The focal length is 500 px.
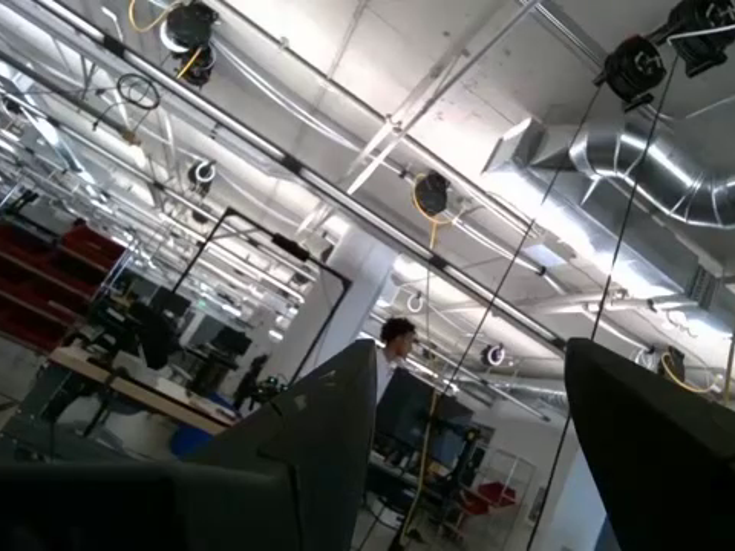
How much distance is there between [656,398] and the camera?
70 millimetres

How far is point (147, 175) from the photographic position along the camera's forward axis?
491.4cm

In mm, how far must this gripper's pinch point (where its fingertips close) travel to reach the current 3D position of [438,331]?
5838

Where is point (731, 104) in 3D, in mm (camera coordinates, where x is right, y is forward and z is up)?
(1590, 2003, 750)

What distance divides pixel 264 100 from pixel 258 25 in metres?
0.790

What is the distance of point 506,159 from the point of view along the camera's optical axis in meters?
2.718

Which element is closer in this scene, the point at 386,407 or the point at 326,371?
the point at 326,371

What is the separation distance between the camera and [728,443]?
5.7 centimetres

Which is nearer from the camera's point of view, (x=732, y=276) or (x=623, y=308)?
(x=732, y=276)

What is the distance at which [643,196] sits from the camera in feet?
8.473

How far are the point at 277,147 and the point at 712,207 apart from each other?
254.8 cm

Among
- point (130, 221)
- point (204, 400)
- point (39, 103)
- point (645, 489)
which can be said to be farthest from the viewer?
point (130, 221)

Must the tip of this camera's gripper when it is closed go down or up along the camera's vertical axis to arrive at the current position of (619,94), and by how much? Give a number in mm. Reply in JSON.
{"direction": "up", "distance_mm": 852}

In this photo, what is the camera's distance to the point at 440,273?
3679 mm

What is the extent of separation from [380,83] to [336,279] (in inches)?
70.01

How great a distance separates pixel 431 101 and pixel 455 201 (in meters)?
1.481

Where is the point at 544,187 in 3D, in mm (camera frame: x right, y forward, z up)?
(994, 2699, 494)

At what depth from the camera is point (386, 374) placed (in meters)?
2.842

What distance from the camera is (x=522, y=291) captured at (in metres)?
4.881

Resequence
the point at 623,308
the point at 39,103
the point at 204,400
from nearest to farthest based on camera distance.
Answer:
the point at 204,400, the point at 623,308, the point at 39,103

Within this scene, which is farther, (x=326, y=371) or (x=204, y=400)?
(x=204, y=400)

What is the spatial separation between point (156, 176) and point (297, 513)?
17.667ft

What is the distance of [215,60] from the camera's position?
400.6 centimetres

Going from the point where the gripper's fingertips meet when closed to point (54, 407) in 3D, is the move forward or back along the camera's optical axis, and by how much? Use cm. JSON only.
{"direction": "forward", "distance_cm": 198.6}

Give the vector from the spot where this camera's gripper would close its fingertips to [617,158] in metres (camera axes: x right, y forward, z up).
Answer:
(1.206, 2.208, 0.596)

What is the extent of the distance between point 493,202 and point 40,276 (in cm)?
374.6

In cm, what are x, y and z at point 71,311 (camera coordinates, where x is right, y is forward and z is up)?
(-244.0, 436.9, -30.0)
